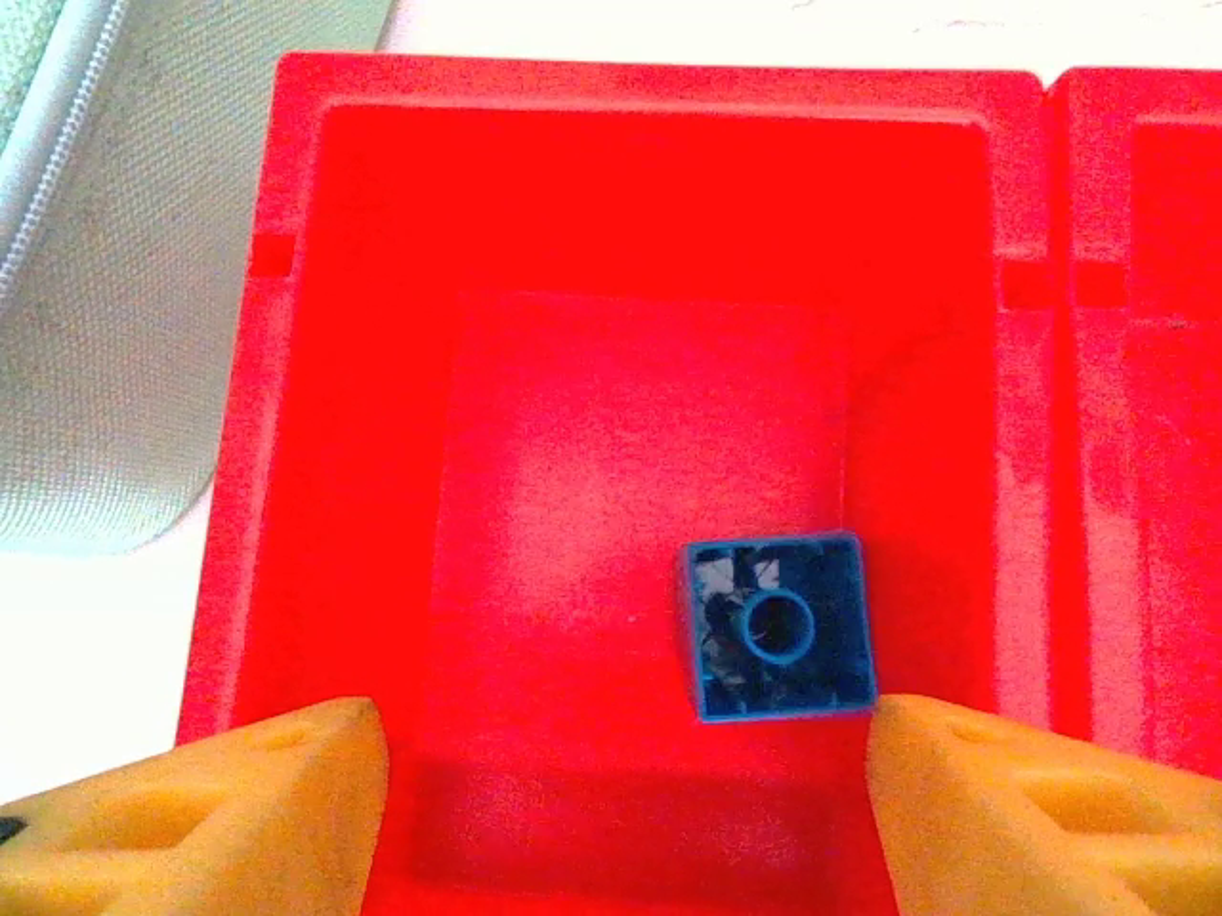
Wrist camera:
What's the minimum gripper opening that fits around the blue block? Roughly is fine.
Around 0.03 m, I'd say.
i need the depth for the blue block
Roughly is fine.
Depth: 0.14 m.
